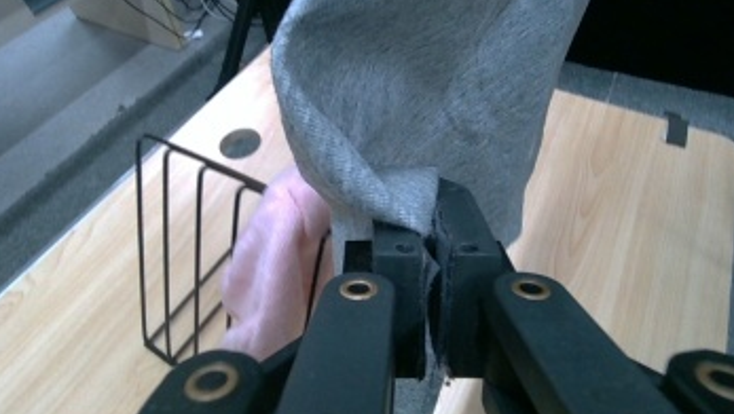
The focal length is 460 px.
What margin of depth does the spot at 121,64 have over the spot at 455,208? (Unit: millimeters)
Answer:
1516 millimetres
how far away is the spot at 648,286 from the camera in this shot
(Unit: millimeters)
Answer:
408 millimetres
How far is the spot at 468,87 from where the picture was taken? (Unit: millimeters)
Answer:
113 millimetres
